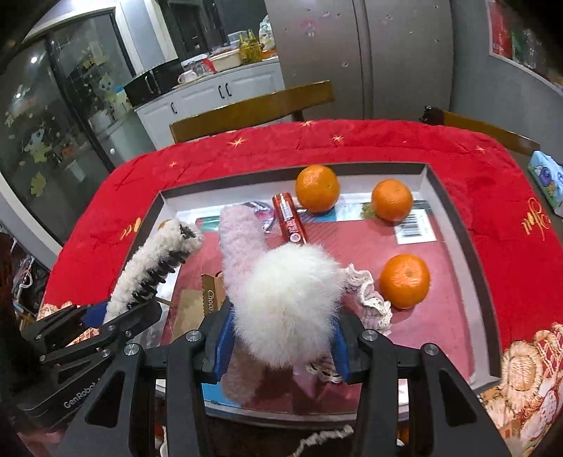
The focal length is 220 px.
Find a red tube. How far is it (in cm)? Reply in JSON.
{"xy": [290, 224], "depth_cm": 19.1}
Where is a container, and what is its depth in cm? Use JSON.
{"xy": [453, 225], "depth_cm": 14.6}
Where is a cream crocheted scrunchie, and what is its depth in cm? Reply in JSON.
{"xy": [370, 299], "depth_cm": 11.9}
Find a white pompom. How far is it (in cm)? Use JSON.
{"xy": [285, 299], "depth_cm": 8.5}
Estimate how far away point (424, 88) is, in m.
0.71
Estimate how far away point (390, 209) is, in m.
0.17
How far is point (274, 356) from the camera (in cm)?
8.5
